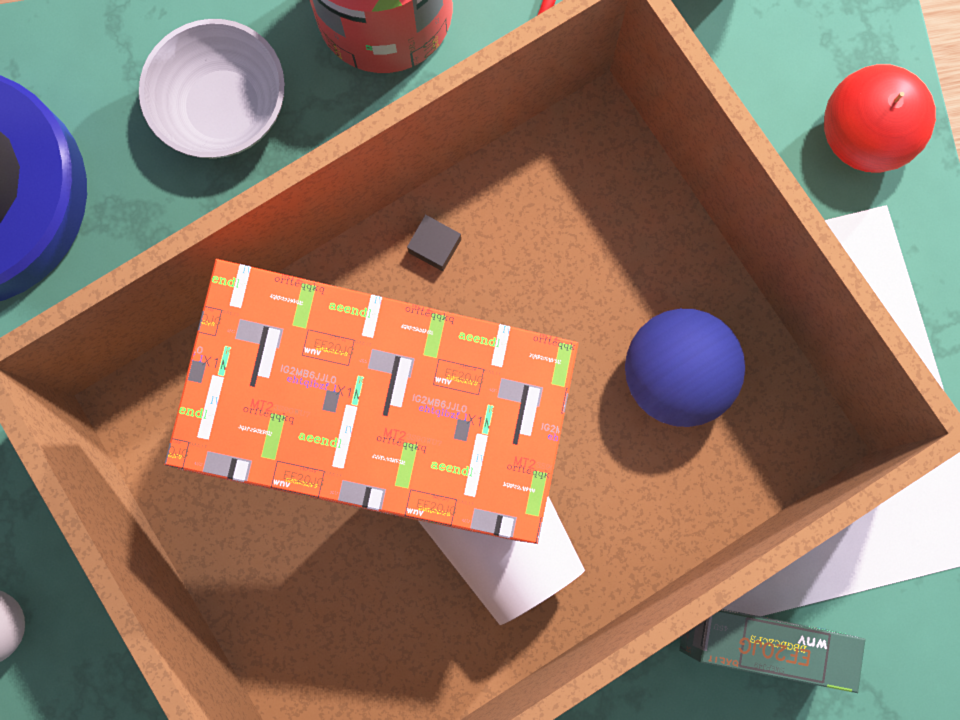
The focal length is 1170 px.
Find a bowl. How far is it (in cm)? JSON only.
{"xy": [211, 88], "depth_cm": 72.4}
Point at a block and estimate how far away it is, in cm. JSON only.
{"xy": [434, 243], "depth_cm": 69.3}
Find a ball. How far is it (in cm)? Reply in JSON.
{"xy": [685, 367], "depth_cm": 62.9}
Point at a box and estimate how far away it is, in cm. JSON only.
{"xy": [777, 649], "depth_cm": 60.5}
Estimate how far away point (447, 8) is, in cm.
70.1
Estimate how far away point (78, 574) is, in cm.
68.2
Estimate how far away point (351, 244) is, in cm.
70.8
